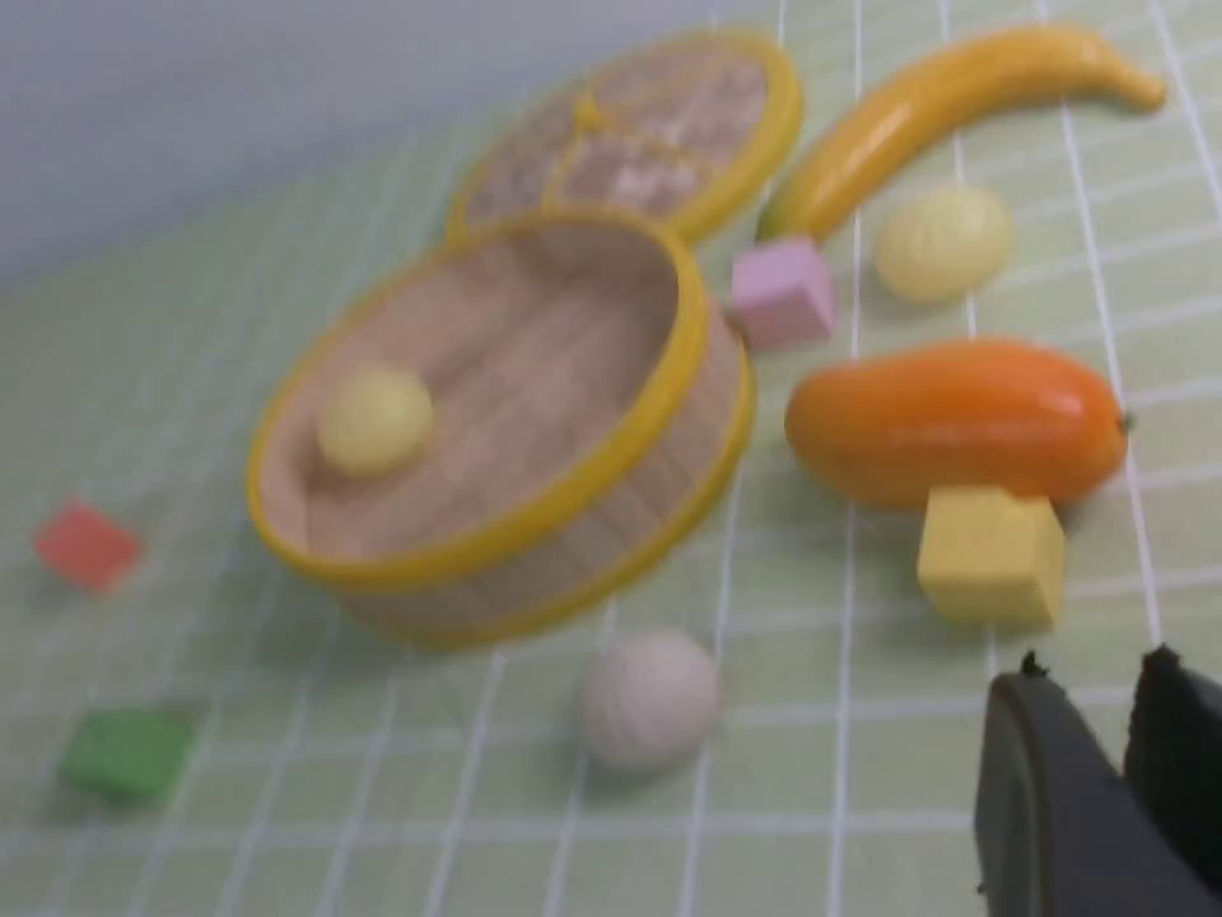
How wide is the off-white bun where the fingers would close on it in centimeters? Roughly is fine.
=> 5 cm.
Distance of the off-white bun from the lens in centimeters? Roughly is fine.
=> 39 cm.
